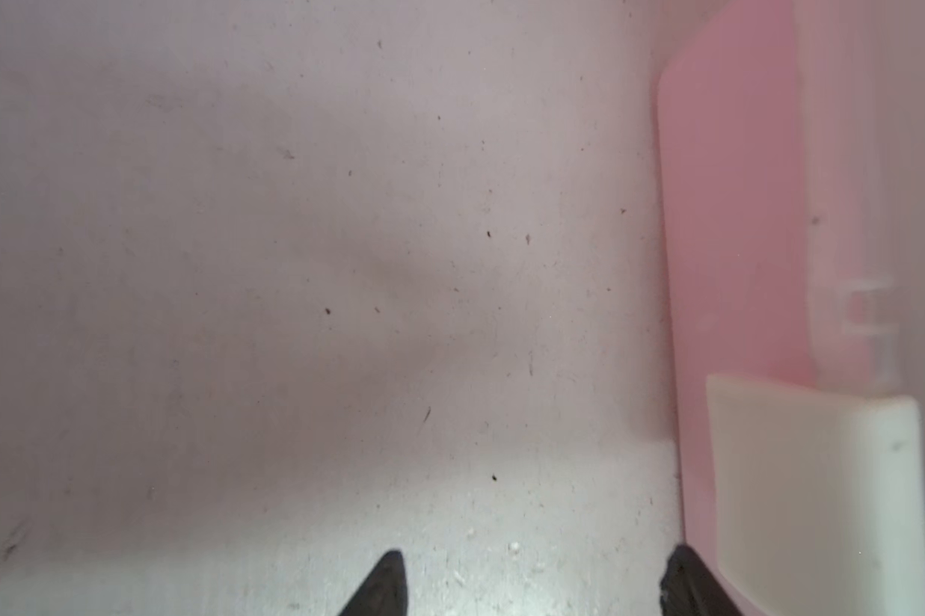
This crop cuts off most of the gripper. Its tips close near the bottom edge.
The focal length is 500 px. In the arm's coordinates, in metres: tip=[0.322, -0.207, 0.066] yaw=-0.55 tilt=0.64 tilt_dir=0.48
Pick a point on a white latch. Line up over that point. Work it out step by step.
White latch: at (820, 523)
Spot straight below the gripper: (457, 496)
Error right in the picture ≈ 0.056 m
Error up in the picture ≈ 0.008 m (as if seen from straight overhead; perspective puts the point's pixel below the landing spot)
Picture right, in the arm's axes = (cos(yaw), sin(yaw)) = (cos(-0.55), sin(-0.55)) = (0.853, -0.523)
Picture up, in the arm's axes = (-sin(yaw), cos(yaw)) = (0.523, 0.853)
Move = error right × picture right + error up × picture up = 0.056 × (0.853, -0.523) + 0.008 × (0.523, 0.853) = (0.052, -0.022) m
Goal = tip + move = (0.322, -0.207) + (0.052, -0.022) = (0.374, -0.229) m
Length of the move = √(0.052² + (-0.022)²) = 0.056 m
Lined up before the move (within 0.02 m)? 0.056 ≥ 0.02, so no
